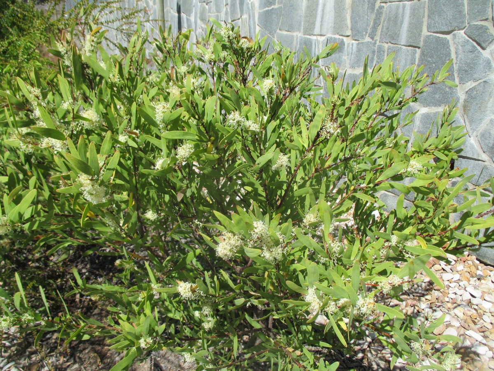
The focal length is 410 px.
The breadth of the white flower cluster near (266, 242) is about 4.4 cm.
Taking its longest dimension, the white flower cluster near (266, 242) measures about 8.3 cm.
Edge to edge, the green leaf near (76, 68) spans 2.0 cm.
Tip to tip, the green leaf near (76, 68) measures about 9.5 cm.
In this image, the depth of the green leaf near (76, 68) is roughly 86.1 cm.
The physical width of the grey stone block near (435, 54) comes out to 15.0 cm.
The distance between the camera and the white flower cluster near (266, 242) comes out to 75.8 cm.
